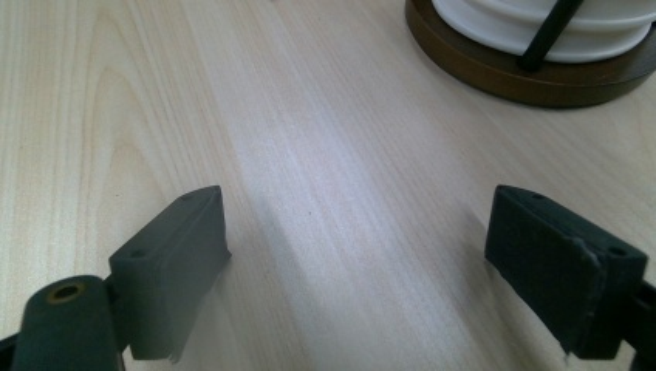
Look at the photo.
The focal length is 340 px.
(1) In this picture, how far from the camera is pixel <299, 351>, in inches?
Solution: 3.5 inches.
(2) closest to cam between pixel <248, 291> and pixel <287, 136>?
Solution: Pixel <248, 291>.
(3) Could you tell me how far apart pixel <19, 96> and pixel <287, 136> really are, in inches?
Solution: 4.4 inches.
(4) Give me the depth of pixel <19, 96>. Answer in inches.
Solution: 5.3 inches.
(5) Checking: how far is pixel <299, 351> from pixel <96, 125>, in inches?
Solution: 4.4 inches.
